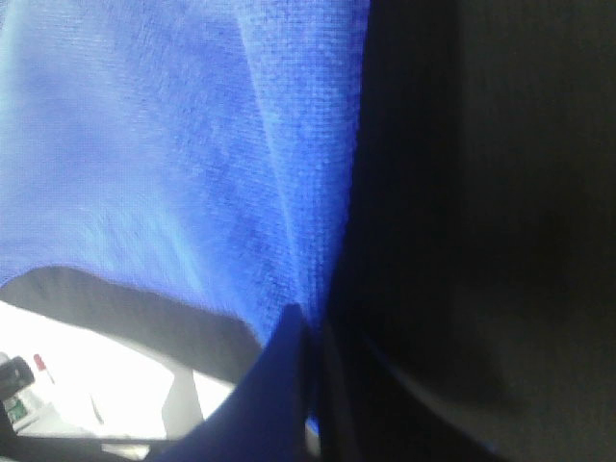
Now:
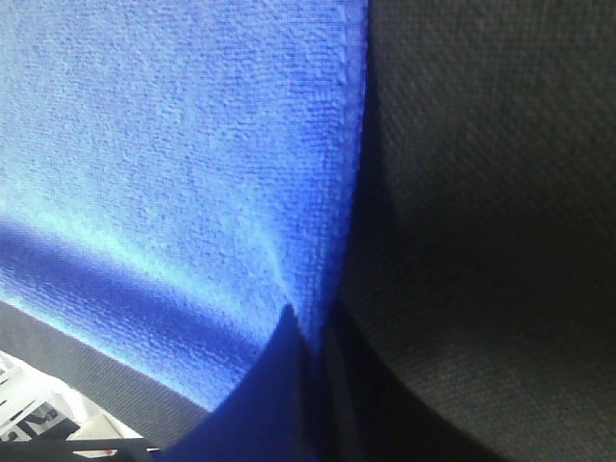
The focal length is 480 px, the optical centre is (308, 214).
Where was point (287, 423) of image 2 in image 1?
on the gripper
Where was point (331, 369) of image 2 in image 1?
on the gripper
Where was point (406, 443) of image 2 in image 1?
on the gripper
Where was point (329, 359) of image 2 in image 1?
on the gripper
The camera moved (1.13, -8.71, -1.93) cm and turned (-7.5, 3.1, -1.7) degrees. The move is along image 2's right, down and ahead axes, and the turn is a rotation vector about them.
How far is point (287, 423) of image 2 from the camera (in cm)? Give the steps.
In image 1: it moves with the camera, so can't triangulate
Depth ~ 6.9 cm
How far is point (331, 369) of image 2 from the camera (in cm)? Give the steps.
In image 1: it moves with the camera, so can't triangulate
Depth ~ 8.8 cm
